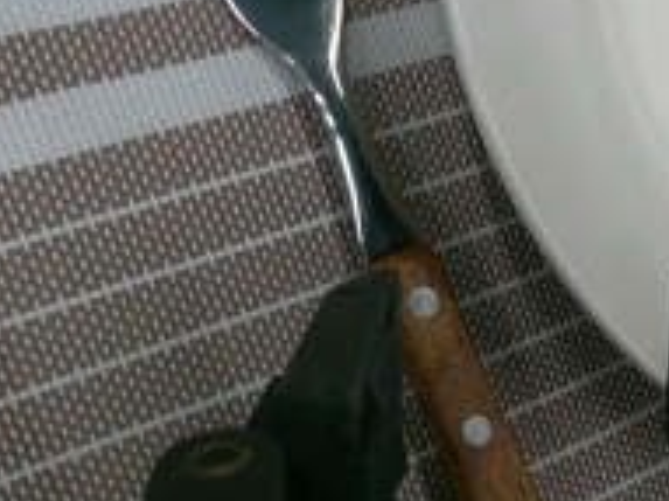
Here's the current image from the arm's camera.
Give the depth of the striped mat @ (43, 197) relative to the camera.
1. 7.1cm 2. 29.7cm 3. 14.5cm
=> 3.
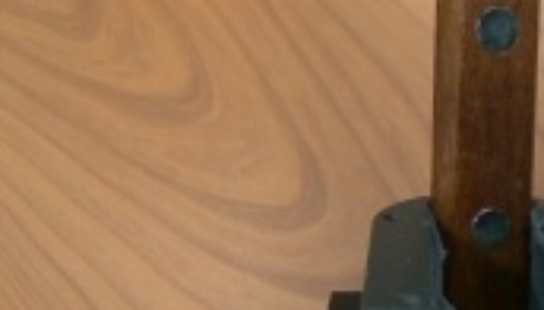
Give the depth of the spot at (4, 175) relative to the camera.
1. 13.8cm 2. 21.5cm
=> 2.
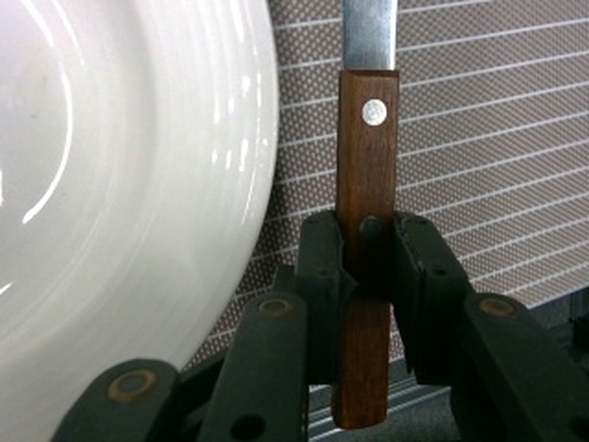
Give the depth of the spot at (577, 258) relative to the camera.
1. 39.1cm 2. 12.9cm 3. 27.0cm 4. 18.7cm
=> 4.
